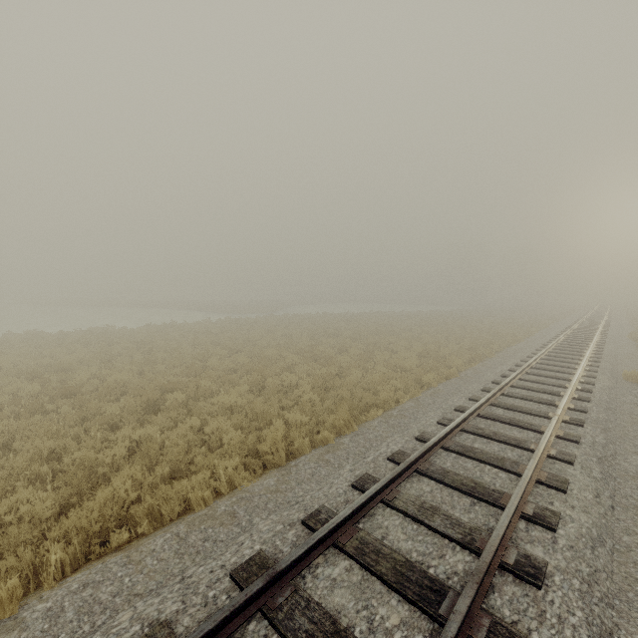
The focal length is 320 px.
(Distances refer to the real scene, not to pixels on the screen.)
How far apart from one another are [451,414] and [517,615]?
508 centimetres

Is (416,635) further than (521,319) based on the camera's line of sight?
No

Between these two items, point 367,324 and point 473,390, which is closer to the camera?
point 473,390

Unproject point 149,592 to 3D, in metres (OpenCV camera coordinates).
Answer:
(-1.83, 2.95, 3.44)

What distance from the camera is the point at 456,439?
666 centimetres

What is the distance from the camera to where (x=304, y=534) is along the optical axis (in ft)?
13.3

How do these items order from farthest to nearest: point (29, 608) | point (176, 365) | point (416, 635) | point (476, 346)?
point (476, 346) → point (176, 365) → point (29, 608) → point (416, 635)

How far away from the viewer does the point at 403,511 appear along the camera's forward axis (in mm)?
4422

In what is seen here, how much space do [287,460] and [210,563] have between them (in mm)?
3201

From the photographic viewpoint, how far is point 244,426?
319 inches

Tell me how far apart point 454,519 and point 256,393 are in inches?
283

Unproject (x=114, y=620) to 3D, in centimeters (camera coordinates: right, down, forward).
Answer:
(-200, 294, 312)

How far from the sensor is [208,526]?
437 centimetres

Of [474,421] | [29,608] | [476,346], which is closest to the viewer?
[29,608]

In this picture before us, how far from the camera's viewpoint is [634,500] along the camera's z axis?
500 centimetres

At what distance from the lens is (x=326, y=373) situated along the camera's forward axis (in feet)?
38.1

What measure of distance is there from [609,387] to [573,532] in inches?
348

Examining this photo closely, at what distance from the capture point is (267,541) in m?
3.95

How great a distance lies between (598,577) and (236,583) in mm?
4031

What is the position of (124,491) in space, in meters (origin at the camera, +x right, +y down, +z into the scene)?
(-3.15, 2.80, 5.16)

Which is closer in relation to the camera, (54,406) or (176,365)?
(54,406)

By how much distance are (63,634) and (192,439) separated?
4390 millimetres
